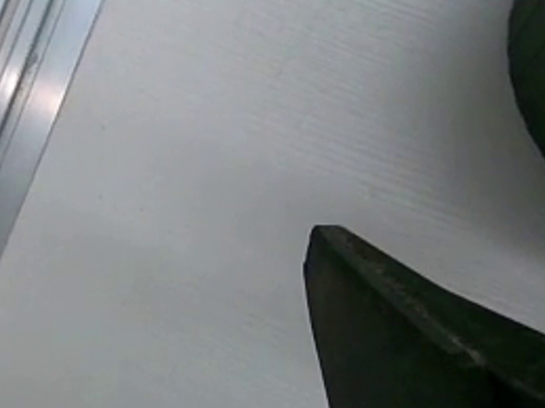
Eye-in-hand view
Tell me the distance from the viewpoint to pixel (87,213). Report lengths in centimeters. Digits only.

41.7

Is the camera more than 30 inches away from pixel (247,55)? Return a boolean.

false

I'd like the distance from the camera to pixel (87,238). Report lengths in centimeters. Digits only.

41.7

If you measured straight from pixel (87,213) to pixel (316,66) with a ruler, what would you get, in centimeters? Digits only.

13.6

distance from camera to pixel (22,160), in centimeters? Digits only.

42.9

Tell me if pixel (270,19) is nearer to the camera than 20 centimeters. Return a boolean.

false

